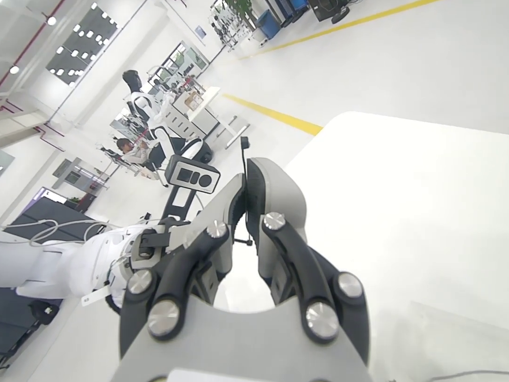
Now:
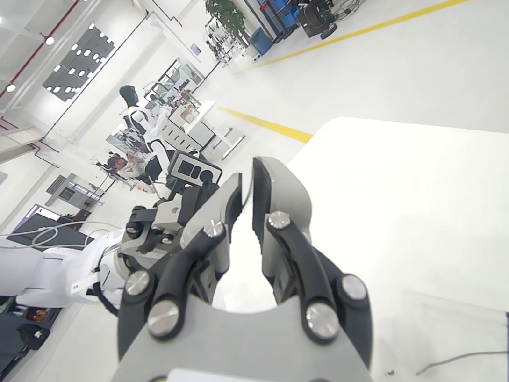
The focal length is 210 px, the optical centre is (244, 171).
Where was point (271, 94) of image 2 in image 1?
[277, 81]
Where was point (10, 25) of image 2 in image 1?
[11, 4]
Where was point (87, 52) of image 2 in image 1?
[90, 33]
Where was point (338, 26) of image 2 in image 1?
[350, 9]
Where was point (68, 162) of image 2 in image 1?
[73, 146]
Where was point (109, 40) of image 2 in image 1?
[111, 21]
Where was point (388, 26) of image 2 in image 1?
[404, 11]
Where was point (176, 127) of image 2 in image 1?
[180, 114]
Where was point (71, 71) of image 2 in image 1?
[74, 53]
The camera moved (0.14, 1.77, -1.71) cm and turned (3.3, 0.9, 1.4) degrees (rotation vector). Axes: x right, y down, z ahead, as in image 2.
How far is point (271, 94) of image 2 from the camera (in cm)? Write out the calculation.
In image 1: (277, 81)
Lens distortion: small
Corrected for the turn = (277, 81) rotated by (-3.3, -0.9, -1.4) degrees = (271, 94)
Disparity in x = 271 − 271 = 0 px, too small to triangulate
Estimated depth ≈ 327.4 cm
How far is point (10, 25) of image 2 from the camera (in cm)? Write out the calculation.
In image 1: (11, 4)
Lens distortion: small
Corrected for the turn = (11, 4) rotated by (-3.3, -0.9, -1.4) degrees = (10, 26)
Disparity in y = 26 − 25 = 1 px, too small to triangulate
Estimated depth ≈ 522.3 cm
